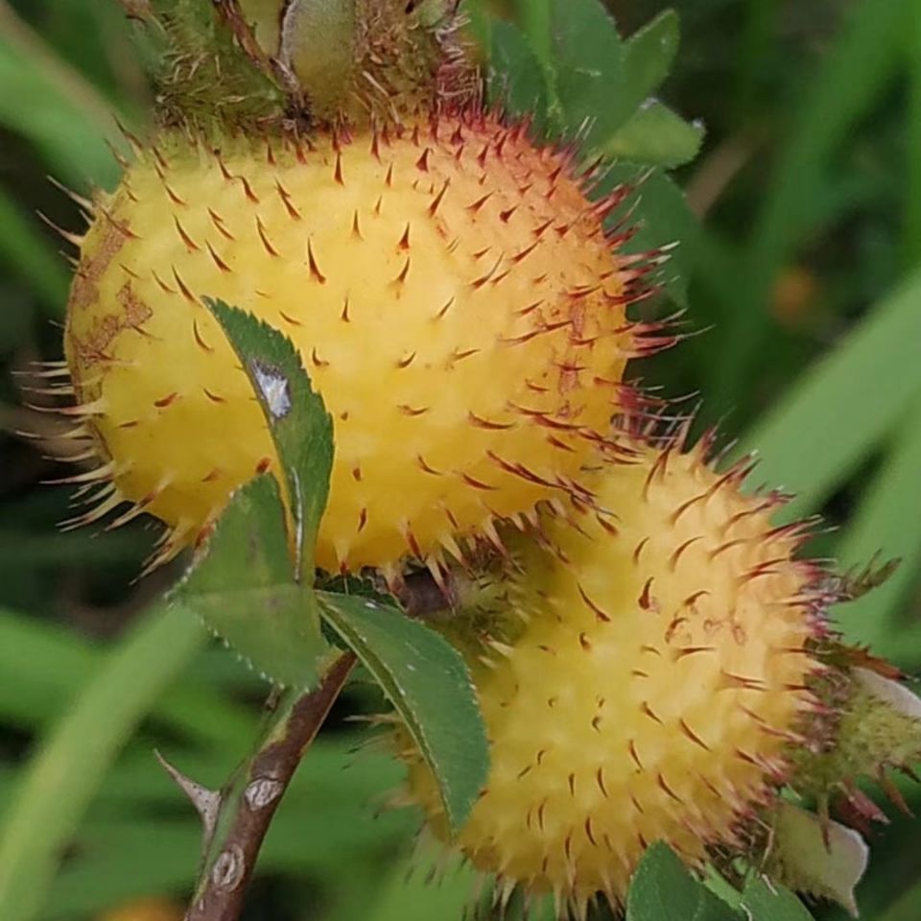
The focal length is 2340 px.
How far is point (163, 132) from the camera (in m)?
0.147
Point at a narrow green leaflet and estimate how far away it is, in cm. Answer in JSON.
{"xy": [288, 421], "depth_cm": 13.0}
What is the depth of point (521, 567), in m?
0.160
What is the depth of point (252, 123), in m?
0.144
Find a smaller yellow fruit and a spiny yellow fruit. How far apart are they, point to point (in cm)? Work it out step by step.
Smaller yellow fruit: pixel (638, 681), depth ≈ 15.7 cm
Spiny yellow fruit: pixel (372, 314), depth ≈ 13.8 cm
Offset across the image ≈ 2.9 cm
Depth offset = 15.7 − 13.8 = 1.9 cm
Distance = √(offset across the image² + depth offset²) = √(2.9² + 1.9²) = 3.5 cm
